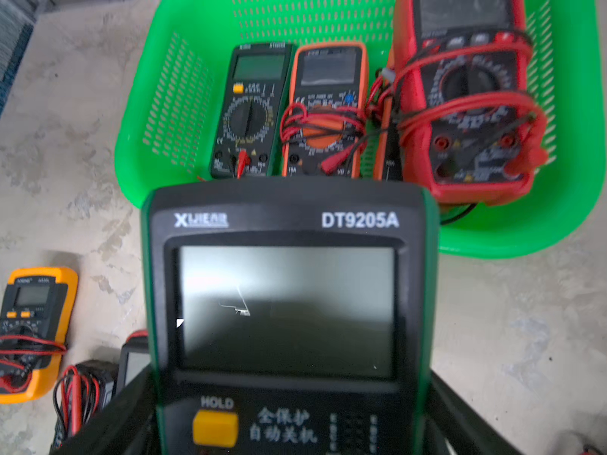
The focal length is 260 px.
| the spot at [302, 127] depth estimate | 262 mm |
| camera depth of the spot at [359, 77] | 267 mm |
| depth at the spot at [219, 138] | 298 mm |
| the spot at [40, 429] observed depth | 295 mm |
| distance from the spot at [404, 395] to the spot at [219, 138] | 295 mm |
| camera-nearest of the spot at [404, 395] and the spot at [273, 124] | The spot at [404, 395] |
